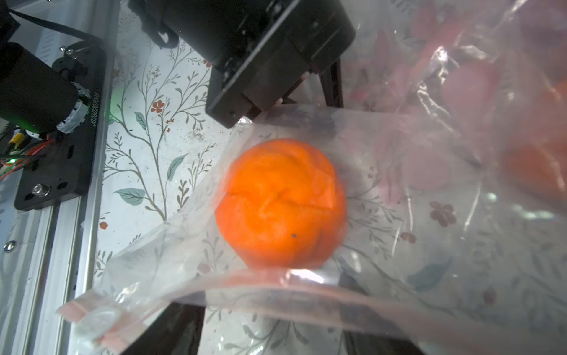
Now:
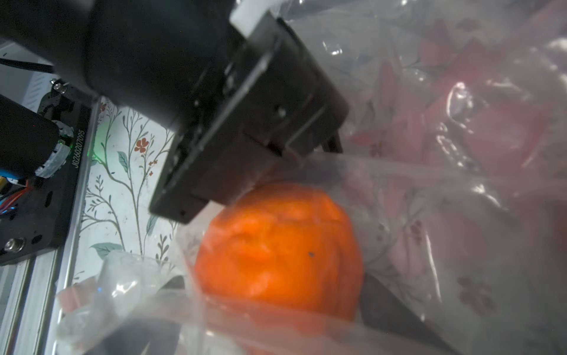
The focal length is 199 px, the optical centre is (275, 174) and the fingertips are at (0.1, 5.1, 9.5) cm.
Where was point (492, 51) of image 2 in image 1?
[463, 20]
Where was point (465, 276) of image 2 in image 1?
[435, 200]
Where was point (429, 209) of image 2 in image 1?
[409, 152]
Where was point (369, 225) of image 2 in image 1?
[362, 167]
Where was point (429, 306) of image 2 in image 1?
[406, 222]
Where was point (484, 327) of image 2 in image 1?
[447, 234]
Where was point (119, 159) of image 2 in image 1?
[136, 118]
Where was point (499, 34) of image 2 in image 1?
[468, 9]
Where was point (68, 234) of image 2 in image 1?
[91, 183]
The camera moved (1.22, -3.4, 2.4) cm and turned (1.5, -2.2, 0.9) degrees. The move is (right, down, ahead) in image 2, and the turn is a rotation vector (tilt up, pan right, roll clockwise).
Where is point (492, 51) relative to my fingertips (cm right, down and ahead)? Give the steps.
Same point in image 1: (463, 20)
Lens distortion: small, but non-square pixels can throw off triangulation
Estimated depth ~ 15.3 cm
Right of the camera ~ 16.8 cm
Down from the camera ~ -8.8 cm
Offset = (right, down, depth) - fingertips = (16.8, -8.8, 15.3) - (0.1, 5.1, 9.5) = (16.7, -13.9, 5.8) cm
Would closing now pinch that exact spot? no
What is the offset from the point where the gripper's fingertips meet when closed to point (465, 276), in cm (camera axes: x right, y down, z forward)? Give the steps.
Same point in image 1: (435, 200)
Lens distortion: small
With the camera's turn undone = (435, 200) rotated by (-1.5, 2.2, -0.9) degrees = (449, 204)
Parallax in y = 204 - 276 = -72 px
Pixels from centre = 204 - 174 = 30 px
Depth = (focal length * move down - pixels from centre * move ahead) / parallax = (199 * (-3.4) - 30 * 2.4) / (-72) = (-676.6 - 72) / (-72) = -748.6 / (-72) = 10.4 cm
Right of the camera ~ 10.0 cm
Down from the camera ~ 5.0 cm
Offset = (right, down, depth) - fingertips = (10.0, 5.0, 10.4) - (0.1, 5.1, 9.5) = (9.9, -0.1, 0.9) cm
Would closing now pinch that exact spot? no
